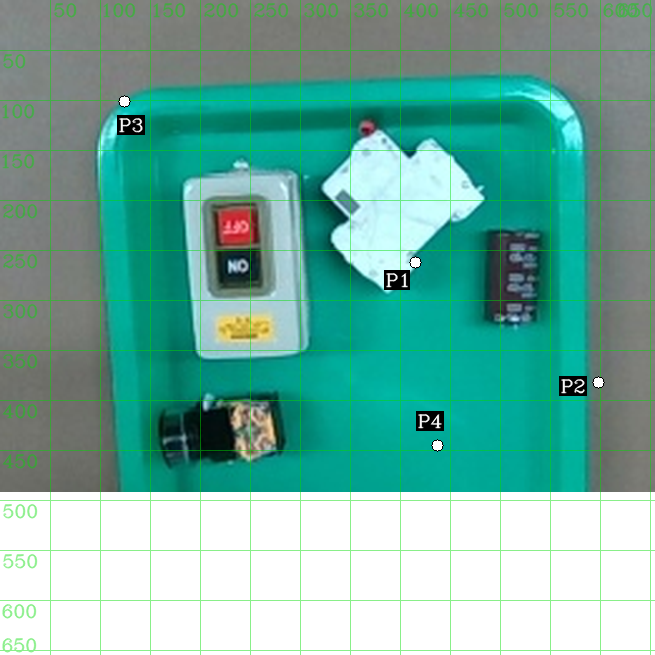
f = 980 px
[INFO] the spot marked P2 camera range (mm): 550
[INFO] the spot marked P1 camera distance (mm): 554
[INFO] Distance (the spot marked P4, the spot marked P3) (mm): 262
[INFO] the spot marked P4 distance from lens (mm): 561
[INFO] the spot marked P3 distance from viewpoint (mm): 541
